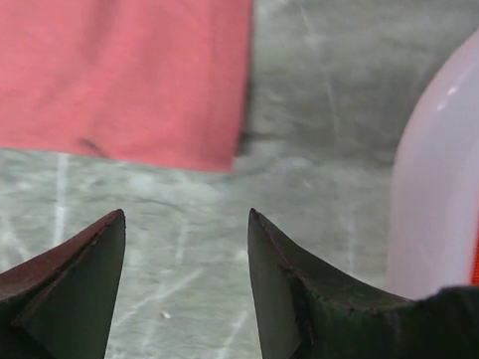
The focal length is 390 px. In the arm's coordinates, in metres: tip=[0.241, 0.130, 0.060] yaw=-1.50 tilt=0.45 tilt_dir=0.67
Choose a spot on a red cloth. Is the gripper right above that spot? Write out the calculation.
Red cloth: at (83, 45)
Going straight down, the gripper lands at: (215, 163)
Gap right in the image ≈ -0.062 m
Gap up in the image ≈ 0.053 m
Image right, in the arm's axes = (cos(yaw), sin(yaw)) = (cos(-1.50), sin(-1.50)) = (0.071, -0.997)
Image up, in the arm's axes = (-sin(yaw), cos(yaw)) = (0.997, 0.071)
Move = gap right × image right + gap up × image up = -0.062 × (0.071, -0.997) + 0.053 × (0.997, 0.071) = (0.048, 0.066) m
New position = tip + move = (0.241, 0.130) + (0.048, 0.066) = (0.289, 0.196) m
Distance to move = √(0.048² + 0.066²) = 0.082 m
Lined up (within 0.02 m)? 0.082 ≥ 0.02, so no
